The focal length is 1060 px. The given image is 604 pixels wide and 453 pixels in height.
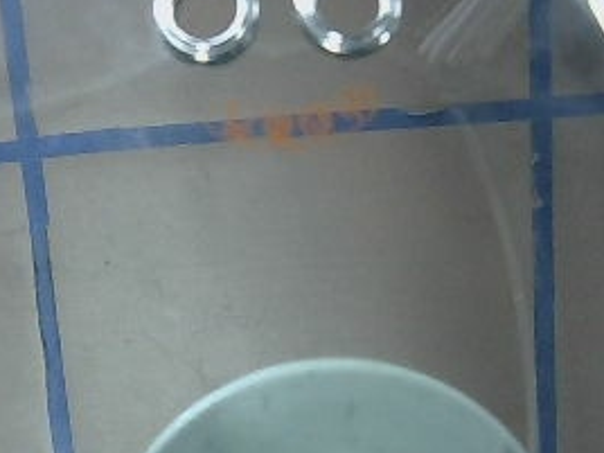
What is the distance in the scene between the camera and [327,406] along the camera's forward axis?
0.481 feet

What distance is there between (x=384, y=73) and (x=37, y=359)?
0.213 metres

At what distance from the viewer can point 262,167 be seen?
491 millimetres

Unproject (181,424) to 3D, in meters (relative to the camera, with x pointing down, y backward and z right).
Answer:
(0.029, -0.151, -0.017)

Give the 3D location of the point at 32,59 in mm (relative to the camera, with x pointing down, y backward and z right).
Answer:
(-75, -481, -122)

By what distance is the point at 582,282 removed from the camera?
49.9cm

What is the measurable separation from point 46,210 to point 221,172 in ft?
0.278

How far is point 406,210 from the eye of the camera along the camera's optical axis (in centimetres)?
49.4

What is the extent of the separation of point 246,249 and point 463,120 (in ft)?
0.379

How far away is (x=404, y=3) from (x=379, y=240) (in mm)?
107

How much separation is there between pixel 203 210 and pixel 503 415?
17.4cm

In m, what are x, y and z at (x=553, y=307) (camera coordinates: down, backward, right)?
(0.039, -0.500, 0.118)

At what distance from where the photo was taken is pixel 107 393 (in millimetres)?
505

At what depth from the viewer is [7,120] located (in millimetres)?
487

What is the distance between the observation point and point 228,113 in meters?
0.488

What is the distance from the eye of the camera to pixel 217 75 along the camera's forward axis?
0.486 m

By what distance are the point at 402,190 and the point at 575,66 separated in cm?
9.5

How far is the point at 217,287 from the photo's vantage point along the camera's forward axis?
0.498 m
